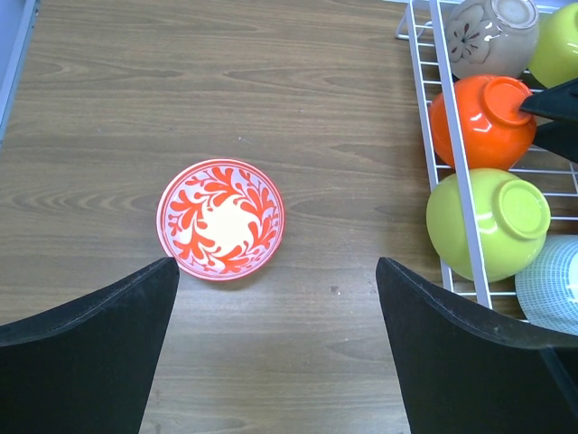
Q1. If the gripper were to line up with the orange bowl at [498, 133], would it shift left or right?
A1. right

Q2. Are my fingertips within 0.3 meters of the red-patterned bowl at [221, 212]?
A2. yes

Q3. Quick one: depth of the dish rack at [551, 172]? Round it.
A3. 0.43 meters

Q4. am i left of the dish rack at [551, 172]
A4. yes

Q5. How far would the fingers have to move in a straight line to touch the pale blue bowl at [546, 287]? Round it.
A5. 0.29 meters

